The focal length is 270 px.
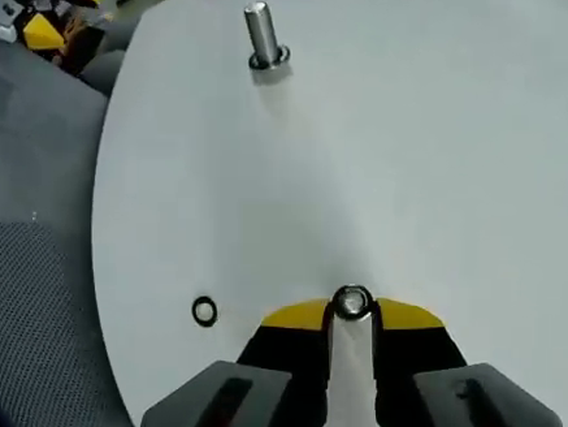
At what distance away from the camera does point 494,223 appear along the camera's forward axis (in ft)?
0.43

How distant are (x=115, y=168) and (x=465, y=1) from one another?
1.470 ft

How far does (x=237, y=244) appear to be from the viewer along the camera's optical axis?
6.48 inches

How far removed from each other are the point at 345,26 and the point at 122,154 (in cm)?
24.8

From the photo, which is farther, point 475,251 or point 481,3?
point 481,3

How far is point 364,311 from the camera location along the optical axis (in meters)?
0.12

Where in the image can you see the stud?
(263, 35)

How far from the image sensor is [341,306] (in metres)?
0.12

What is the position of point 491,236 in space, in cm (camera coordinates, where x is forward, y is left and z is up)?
(12.8, -12.0, -1.7)

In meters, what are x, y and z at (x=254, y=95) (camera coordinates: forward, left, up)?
(0.207, 0.027, 0.093)

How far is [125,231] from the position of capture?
0.620ft

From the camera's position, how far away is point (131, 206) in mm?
196

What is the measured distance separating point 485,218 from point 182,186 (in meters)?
0.20

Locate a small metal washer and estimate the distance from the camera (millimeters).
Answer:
[352, 302], 124 millimeters

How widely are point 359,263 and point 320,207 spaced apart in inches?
1.57

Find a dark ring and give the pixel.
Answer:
[204,311]

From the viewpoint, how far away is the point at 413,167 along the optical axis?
15.6 centimetres

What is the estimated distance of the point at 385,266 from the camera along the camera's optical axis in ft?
0.46

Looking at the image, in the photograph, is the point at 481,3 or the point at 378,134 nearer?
the point at 378,134

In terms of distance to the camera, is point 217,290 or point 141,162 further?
point 141,162
